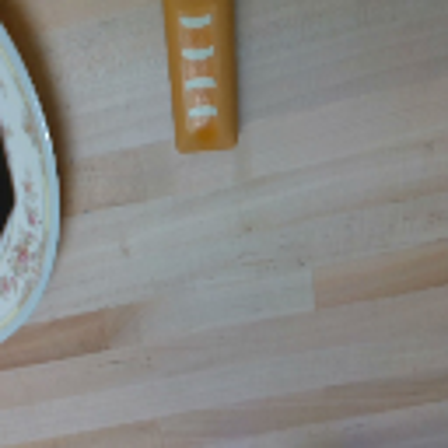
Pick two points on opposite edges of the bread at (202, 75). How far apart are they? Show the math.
True size ≈ 4.5 cm
Opposite edges: (172, 77), (235, 73)
Size in the image = √((235 - 172)² + (77 - 73)²) = 63 px
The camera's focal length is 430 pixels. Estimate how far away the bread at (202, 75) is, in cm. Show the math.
Distance = focal length × true size / size in the image = 430 × 4.5 / 63 = 30.7 cm
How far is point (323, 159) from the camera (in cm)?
35.0
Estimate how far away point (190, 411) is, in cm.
44.4
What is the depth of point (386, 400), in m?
0.436
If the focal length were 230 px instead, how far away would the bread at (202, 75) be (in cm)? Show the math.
Distance = focal length × true size / size in the image = 230 × 4.5 / 63 = 16.4 cm
